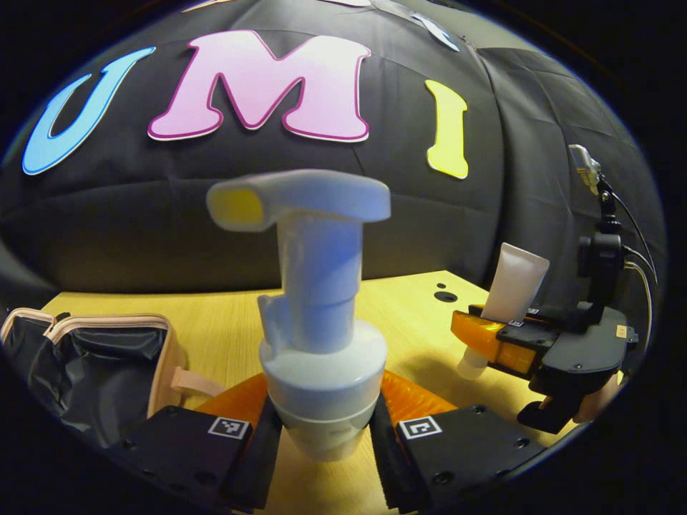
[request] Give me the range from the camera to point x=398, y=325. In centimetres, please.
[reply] about 37.5 centimetres
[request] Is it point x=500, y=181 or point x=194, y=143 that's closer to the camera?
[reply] point x=194, y=143
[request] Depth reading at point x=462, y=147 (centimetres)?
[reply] about 48.8 centimetres
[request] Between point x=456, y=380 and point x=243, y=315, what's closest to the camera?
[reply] point x=456, y=380
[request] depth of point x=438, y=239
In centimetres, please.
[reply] about 57.8 centimetres
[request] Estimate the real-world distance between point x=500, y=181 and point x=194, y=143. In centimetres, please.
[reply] about 85.6 centimetres
